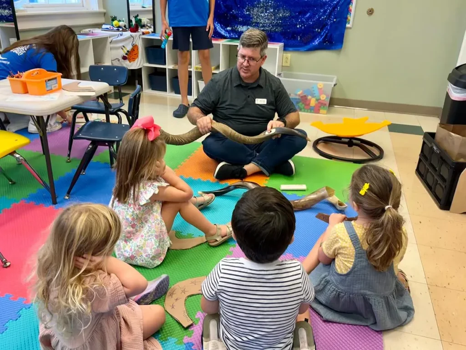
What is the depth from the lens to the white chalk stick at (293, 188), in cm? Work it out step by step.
Opposite edges: (280, 187), (306, 187)
Physical size across the view ≈ 17.6 cm
Size in pixels = 306 − 280 = 26 px
Focal length ≈ 370 px
Distance from the camera = focal length × physical size / size in pixels = 370 × 17.6 / 26 = 250.5 cm
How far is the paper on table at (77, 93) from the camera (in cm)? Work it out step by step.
Opposite edges: (62, 91), (95, 92)
Physical size across the view ≈ 19.3 cm
Size in pixels = √((95 − 62)² + (92 − 91)²) = 33 px
Distance from the camera = focal length × physical size / size in pixels = 370 × 19.3 / 33 = 216.4 cm
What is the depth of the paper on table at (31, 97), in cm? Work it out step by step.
Opposite edges: (2, 99), (58, 97)
Physical size across the view ≈ 31.5 cm
Size in pixels = √((58 − 2)² + (99 − 97)²) = 56 px
Distance from the camera = focal length × physical size / size in pixels = 370 × 31.5 / 56 = 208.1 cm
